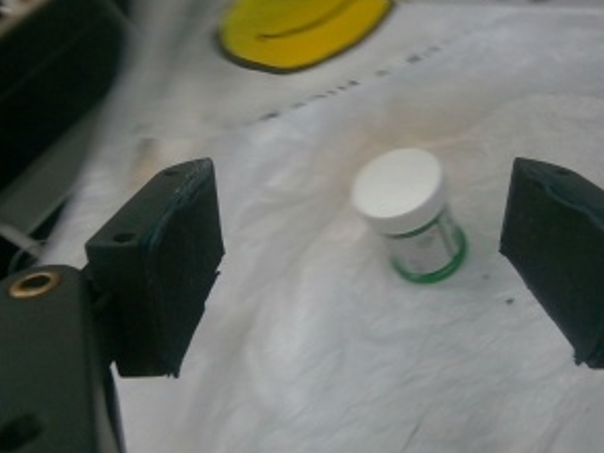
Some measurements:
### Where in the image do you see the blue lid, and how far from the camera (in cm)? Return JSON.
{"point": null, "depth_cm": null}

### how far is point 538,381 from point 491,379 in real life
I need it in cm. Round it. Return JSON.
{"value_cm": 2}

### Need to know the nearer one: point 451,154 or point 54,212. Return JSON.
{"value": "point 451,154"}

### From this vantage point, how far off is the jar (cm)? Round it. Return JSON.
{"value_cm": 18}

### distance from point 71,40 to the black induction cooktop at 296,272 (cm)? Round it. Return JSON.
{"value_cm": null}

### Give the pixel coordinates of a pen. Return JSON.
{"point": null}

